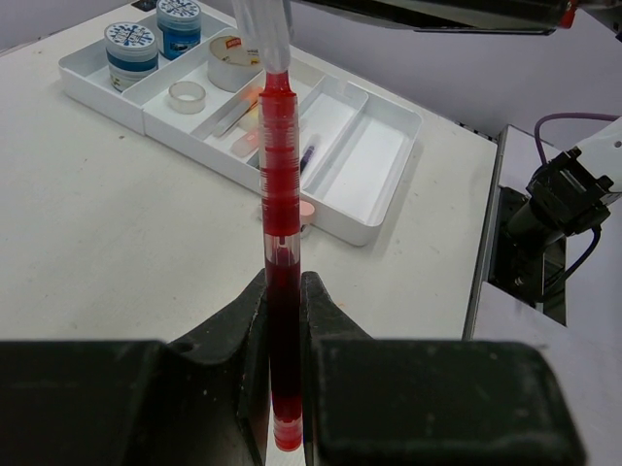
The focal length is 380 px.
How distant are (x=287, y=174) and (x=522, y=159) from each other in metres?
0.70

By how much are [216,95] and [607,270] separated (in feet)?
2.10

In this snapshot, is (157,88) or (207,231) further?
(157,88)

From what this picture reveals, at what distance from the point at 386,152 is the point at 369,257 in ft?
0.67

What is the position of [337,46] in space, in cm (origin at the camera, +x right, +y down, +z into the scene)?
(6.7, -37.4, 74.4)

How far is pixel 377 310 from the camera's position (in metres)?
0.43

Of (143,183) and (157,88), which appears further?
(157,88)

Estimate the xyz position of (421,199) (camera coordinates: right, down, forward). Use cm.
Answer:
(17.0, -5.4, 55.1)

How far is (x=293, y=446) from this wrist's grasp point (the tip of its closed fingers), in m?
0.06

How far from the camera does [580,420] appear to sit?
1.333 ft

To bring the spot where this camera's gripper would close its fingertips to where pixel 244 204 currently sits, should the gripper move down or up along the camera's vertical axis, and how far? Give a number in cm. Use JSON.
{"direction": "up", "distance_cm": 5.6}

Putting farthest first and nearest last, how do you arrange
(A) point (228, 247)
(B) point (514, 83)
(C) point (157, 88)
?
1. (B) point (514, 83)
2. (C) point (157, 88)
3. (A) point (228, 247)

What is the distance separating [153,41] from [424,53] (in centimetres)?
46.8

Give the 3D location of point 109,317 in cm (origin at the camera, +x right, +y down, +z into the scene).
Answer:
(-18.0, 7.6, 35.2)

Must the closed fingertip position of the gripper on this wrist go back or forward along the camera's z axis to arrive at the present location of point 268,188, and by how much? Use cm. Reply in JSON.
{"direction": "back", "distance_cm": 5.4}

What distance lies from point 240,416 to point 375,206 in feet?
1.55

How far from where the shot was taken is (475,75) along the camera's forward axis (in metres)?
0.68

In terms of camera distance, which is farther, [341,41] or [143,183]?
[341,41]

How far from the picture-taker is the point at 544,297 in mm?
498

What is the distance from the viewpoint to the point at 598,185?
1.353 ft

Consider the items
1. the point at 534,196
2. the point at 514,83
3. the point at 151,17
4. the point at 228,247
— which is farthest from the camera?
the point at 514,83

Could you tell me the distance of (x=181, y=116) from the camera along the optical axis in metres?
0.52

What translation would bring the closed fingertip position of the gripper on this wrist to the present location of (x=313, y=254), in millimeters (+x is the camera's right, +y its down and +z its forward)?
(17, 5, 299)

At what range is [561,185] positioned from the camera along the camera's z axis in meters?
0.44

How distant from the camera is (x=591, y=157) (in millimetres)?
417

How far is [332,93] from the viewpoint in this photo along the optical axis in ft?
2.08

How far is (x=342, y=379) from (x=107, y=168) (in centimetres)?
48.8
